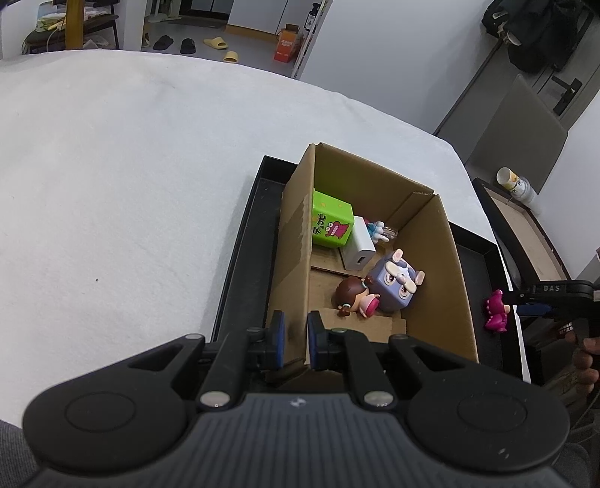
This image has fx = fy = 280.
### Which is nearest the camera out of the surface at column 169, row 250 and the surface at column 459, row 134?
surface at column 169, row 250

### Between the surface at column 500, row 317 and the surface at column 353, row 65, how much farther out is the latter? Use m. Leave out the unit.
0.944

### Is the surface at column 224, row 197 or is the surface at column 438, row 356 the farther one from the camera?
surface at column 224, row 197

### depth of the surface at column 483, row 299
Use m. Leave out the unit.
0.365

### I'm wondering how far the surface at column 353, row 65 is from the surface at column 483, row 299. Use m. Leave out the unit.
1.419

### If you measured straight from the surface at column 459, row 134 to the surface at column 224, row 197 with a ruler, what would you get? Use m. Leave out the unit.
1.533

